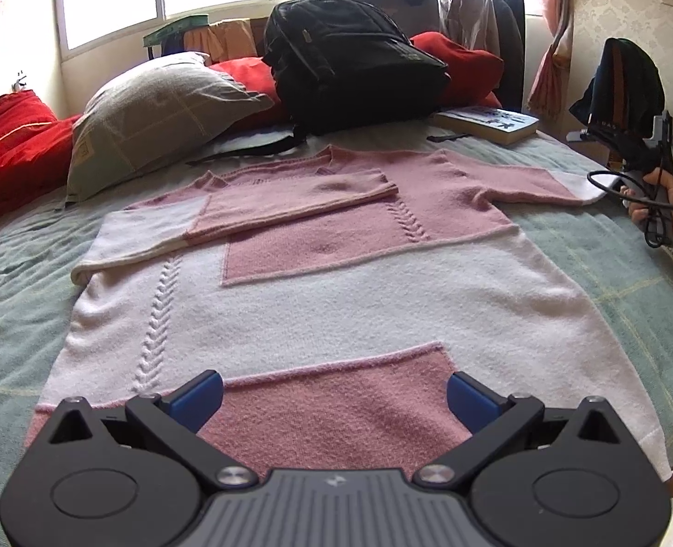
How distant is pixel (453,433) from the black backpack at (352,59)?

Roughly 60.2 centimetres.

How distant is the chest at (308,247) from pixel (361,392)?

Roughly 15.3 centimetres.

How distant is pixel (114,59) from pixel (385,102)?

Roughly 222.0 centimetres.

